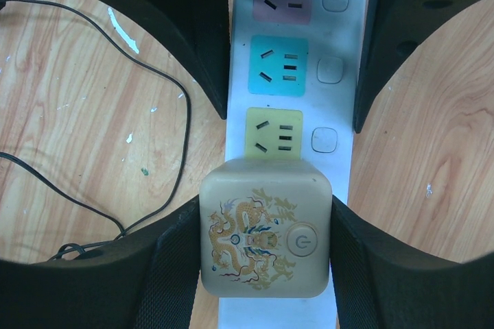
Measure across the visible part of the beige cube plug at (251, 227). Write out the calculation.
True size ≈ 5.3 cm
Edge pixels: (201, 227), (329, 229)
Size in the image = √((329 − 201)² + (229 − 227)²) = 128 px
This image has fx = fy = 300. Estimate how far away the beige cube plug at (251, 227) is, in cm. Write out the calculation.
Distance = focal length × true size / size in the image = 300 × 5.3 / 128 = 12.4 cm
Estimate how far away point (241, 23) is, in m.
0.168
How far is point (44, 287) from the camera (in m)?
0.048
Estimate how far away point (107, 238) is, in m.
0.212
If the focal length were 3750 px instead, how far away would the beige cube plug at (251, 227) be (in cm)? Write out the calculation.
Distance = focal length × true size / size in the image = 3750 × 5.3 / 128 = 155.3 cm
